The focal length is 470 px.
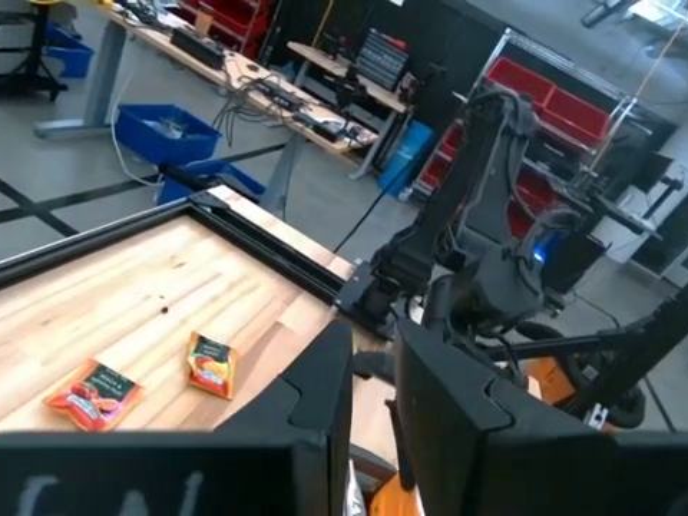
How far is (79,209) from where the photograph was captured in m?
2.101

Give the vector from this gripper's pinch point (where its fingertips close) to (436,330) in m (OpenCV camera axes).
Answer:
(0.084, 0.051, 0.350)

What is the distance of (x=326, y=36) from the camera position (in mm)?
4693

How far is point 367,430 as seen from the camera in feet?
1.920

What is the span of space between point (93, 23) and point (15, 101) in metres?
1.273

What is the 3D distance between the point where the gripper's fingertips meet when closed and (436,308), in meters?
0.372

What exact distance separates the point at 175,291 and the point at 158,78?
3.823 m

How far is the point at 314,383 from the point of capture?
0.237 feet

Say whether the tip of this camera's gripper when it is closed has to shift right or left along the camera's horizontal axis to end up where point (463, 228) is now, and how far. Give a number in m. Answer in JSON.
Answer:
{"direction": "right", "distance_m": 0.121}

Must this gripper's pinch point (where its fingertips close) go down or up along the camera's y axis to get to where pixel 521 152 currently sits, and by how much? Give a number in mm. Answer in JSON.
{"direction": "up", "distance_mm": 146}

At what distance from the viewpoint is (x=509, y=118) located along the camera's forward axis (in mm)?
571

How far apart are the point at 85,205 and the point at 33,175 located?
0.942 ft

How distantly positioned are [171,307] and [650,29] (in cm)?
508.3

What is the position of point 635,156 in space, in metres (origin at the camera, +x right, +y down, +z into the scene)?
(2.466, -0.854, 3.969)

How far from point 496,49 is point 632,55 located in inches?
47.10

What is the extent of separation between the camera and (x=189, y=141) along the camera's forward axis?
284.2 cm

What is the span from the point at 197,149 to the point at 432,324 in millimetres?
2763

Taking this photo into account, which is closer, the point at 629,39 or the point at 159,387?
the point at 159,387

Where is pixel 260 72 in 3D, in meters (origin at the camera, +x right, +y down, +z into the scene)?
(-0.445, -0.981, 2.448)

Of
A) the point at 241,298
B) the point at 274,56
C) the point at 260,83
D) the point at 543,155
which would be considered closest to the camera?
the point at 241,298

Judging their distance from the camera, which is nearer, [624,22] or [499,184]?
[499,184]

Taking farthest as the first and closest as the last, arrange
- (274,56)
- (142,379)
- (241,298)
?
(274,56) > (241,298) > (142,379)

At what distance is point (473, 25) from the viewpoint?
4413 mm

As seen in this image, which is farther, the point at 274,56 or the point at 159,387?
the point at 274,56

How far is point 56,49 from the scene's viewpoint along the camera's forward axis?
9.279 ft

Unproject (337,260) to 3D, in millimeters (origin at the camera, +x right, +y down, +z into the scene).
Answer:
(-14, 5, 928)

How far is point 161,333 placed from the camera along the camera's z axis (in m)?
0.553
